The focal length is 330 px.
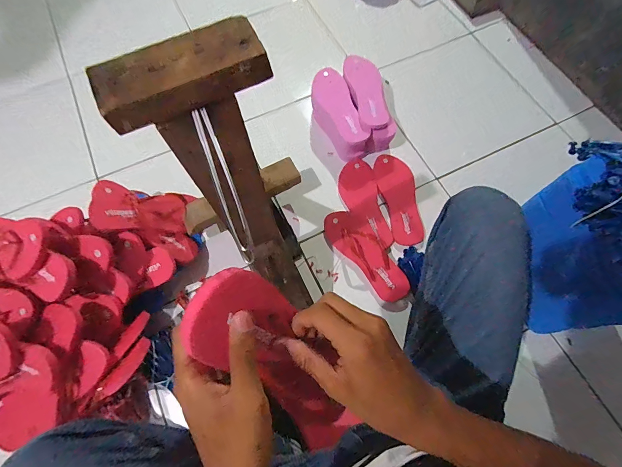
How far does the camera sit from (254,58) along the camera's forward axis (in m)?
0.26

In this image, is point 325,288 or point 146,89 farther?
point 325,288

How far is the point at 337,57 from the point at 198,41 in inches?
33.57

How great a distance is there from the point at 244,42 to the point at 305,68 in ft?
2.87

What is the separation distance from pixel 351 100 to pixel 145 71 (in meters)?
0.64

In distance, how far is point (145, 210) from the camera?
0.68 m

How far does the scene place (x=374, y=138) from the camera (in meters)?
0.78

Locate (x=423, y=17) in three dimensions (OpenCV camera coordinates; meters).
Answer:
(0.365, -0.699, 1.062)

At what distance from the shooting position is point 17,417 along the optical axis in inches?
21.41

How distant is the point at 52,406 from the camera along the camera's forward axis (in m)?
0.53

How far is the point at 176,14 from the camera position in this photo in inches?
43.90

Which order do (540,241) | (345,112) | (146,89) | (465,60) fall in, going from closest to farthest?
(146,89) → (540,241) → (345,112) → (465,60)

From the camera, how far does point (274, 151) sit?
0.90 metres

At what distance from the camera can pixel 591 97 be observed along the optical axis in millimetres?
893

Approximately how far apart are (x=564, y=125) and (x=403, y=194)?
0.50 metres

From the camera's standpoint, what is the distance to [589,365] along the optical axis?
0.67 m

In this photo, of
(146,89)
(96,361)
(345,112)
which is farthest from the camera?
(345,112)

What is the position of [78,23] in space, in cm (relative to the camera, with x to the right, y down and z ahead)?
(-75.4, -68.2, 106.1)

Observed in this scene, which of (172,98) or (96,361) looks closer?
(172,98)

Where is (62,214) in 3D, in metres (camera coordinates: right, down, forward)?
(-0.497, -0.038, 0.653)

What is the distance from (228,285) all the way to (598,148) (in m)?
0.67

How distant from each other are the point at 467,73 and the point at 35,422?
1.36m

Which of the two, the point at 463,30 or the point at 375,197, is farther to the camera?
the point at 463,30
